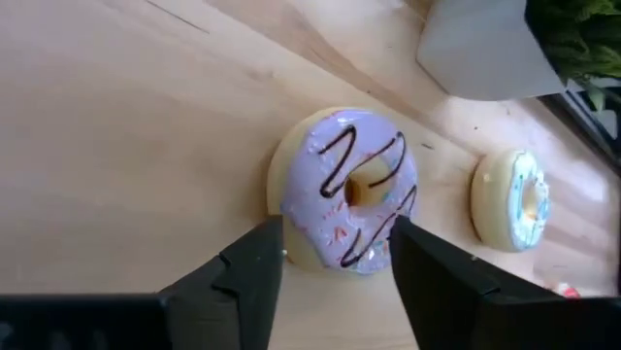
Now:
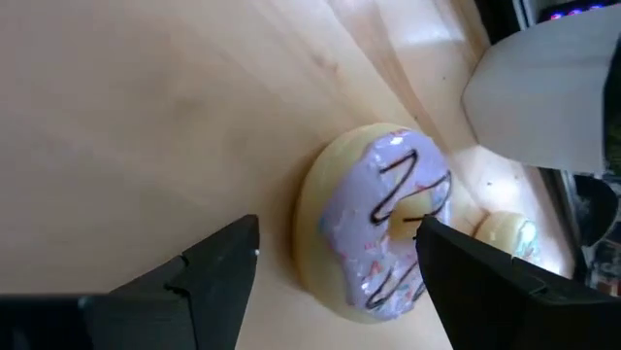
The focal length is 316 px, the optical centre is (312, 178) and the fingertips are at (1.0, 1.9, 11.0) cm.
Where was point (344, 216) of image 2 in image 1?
[297, 197]
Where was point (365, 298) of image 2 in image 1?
[338, 259]
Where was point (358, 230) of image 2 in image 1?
[313, 205]
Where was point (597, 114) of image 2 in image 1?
[531, 39]
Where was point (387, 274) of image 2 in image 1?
[356, 235]
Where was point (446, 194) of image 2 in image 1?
[402, 154]
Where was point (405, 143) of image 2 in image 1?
[341, 122]
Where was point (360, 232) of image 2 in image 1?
[316, 206]
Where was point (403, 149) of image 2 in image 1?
[339, 128]
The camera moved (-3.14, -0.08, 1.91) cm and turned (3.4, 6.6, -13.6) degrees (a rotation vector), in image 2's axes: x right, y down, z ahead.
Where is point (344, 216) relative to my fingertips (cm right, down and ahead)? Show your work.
Same point in image 1: (297, 197)
Lens distortion: small
Corrected for the turn = (297, 197) rotated by (-3.4, -6.6, 13.6) degrees = (254, 208)
Parallax in x = 254 − 344 = -90 px
Pixels from centre = 254 − 312 = -58 px
Depth = (focal length × move right − pixels from centre × move ahead) ÷ parallax = (316 × (-3.14) − (-58) × 1.91) ÷ (-90) = (-992.24 − (-110.78)) ÷ (-90) = -881.46 ÷ (-90) = 9.8 cm
Right of the camera = (x − centre x) × depth ÷ focal length = (344 − 312) × 9.8 ÷ 316 = 1.0 cm
Down from the camera = (y − centre y) × depth ÷ focal length = (216 − 178) × 9.8 ÷ 316 = 1.2 cm
Offset = (right, down, depth) − fingertips = (1.0, 1.2, 9.8) − (1.0, 1.9, 11.0) = (0.0, -0.7, -1.2) cm
Between the fingers? maybe
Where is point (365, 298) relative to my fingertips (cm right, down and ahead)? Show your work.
Same point in image 1: (338, 259)
Lens distortion: small
Corrected for the turn = (338, 259) rotated by (-3.4, -6.6, 13.6) degrees = (280, 279)
Parallax in x = 280 − 365 = -85 px
Pixels from centre = 280 − 312 = -32 px
Depth = (focal length × move right − pixels from centre × move ahead) ÷ parallax = (316 × (-3.14) − (-32) × 1.91) ÷ (-85) = (-992.24 − (-61.12)) ÷ (-85) = -931.12 ÷ (-85) = 11.0 cm
Right of the camera = (x − centre x) × depth ÷ focal length = (365 − 312) × 11.0 ÷ 316 = 1.8 cm
Down from the camera = (y − centre y) × depth ÷ focal length = (298 − 178) × 11.0 ÷ 316 = 4.2 cm
Offset = (right, down, depth) − fingertips = (1.8, 4.2, 11.0) − (1.0, 1.9, 11.0) = (0.8, 2.3, 0.0) cm
Between the fingers? no
